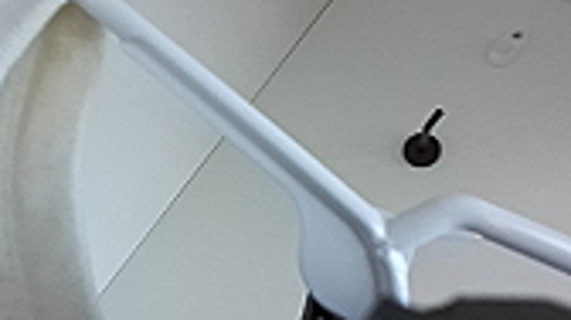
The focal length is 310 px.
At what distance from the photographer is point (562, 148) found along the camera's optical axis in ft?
0.97

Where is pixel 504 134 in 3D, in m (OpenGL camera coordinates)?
(0.233, 0.036, -0.316)

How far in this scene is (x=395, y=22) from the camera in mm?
368

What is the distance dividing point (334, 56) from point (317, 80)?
36 millimetres

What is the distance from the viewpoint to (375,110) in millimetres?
368

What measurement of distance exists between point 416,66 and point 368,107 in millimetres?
69

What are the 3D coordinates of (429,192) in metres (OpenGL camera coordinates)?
(0.165, -0.027, -0.339)

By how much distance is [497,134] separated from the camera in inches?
12.54

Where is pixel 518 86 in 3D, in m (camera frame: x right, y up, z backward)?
(0.245, 0.085, -0.314)

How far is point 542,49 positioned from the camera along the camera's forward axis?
0.31m

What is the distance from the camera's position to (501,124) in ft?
1.04

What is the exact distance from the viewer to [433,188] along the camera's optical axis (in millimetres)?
338

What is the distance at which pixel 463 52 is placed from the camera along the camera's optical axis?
0.34 m

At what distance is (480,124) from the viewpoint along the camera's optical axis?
0.33 meters

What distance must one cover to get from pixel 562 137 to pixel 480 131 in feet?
0.23

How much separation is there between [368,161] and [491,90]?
5.79 inches

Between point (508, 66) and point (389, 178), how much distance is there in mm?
168

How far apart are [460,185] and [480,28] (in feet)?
0.57
